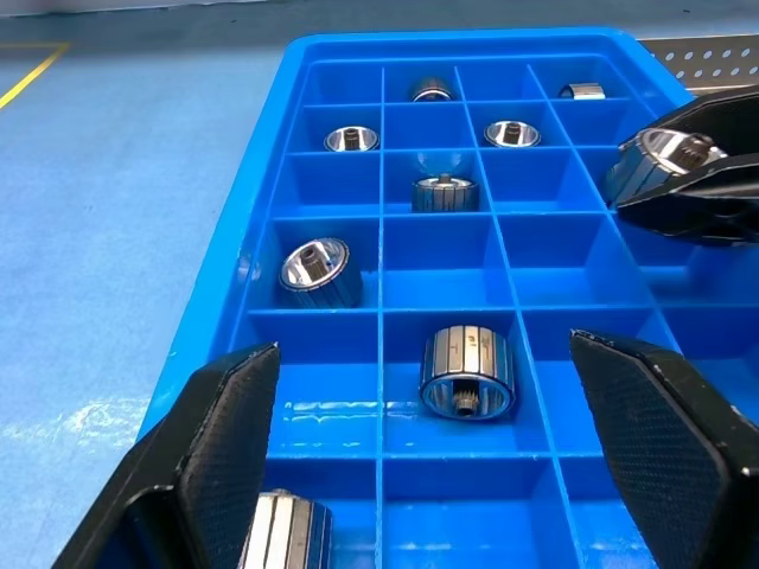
**Width across the metal roller seen at (467, 366), please. (Unit: centimeters) Leave out the unit.**
3.1

